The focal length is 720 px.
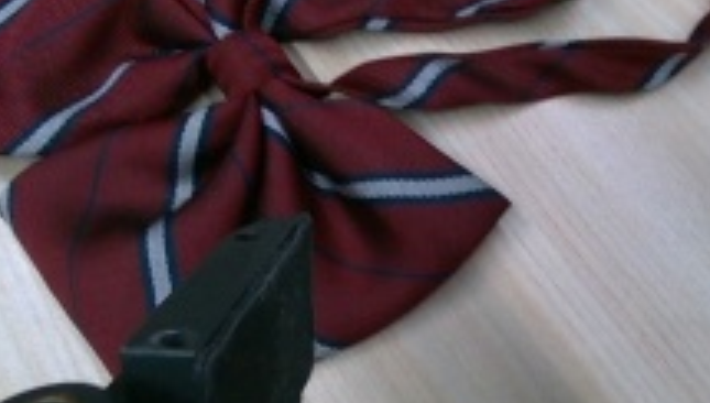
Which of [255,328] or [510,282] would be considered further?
[510,282]

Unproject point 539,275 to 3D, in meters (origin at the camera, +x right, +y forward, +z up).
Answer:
(0.041, 0.154, -0.016)

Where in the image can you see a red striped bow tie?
(179, 123)

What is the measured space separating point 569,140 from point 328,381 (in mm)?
77

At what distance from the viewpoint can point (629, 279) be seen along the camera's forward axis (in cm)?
15.0

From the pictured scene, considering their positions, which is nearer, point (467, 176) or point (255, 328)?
point (255, 328)

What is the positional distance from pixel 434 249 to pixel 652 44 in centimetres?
6.8

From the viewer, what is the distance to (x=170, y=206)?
16.2cm

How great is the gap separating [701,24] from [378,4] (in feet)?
0.253

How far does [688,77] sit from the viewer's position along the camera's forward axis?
163mm

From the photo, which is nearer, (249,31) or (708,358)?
(708,358)

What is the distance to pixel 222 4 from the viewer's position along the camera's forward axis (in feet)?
0.553

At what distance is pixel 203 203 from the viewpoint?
157mm

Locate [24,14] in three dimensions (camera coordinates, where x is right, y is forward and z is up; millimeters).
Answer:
(-76, 182, 44)

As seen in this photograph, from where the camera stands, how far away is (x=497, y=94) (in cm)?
16.5

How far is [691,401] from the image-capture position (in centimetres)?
14.0

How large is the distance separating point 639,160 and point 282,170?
0.081 meters

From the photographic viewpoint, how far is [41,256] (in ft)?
0.532
